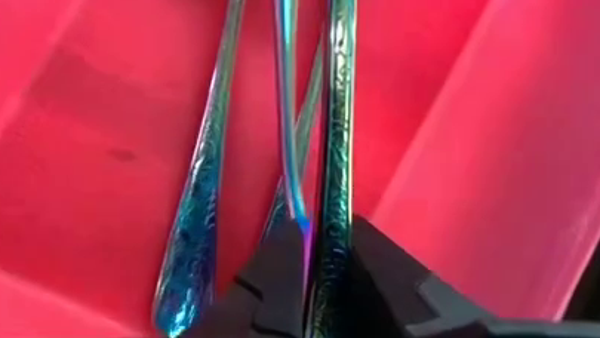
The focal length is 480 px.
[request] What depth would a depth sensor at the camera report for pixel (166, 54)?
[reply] around 13.4 centimeters
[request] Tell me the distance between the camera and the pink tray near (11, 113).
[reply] around 12.2 centimeters
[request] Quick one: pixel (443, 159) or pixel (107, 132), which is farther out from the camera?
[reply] pixel (443, 159)
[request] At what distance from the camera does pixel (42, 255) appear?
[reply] around 12.9 centimeters
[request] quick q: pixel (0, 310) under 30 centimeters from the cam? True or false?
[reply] true
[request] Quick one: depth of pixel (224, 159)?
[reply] around 14.1 centimeters
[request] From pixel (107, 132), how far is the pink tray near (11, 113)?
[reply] around 2.5 centimeters
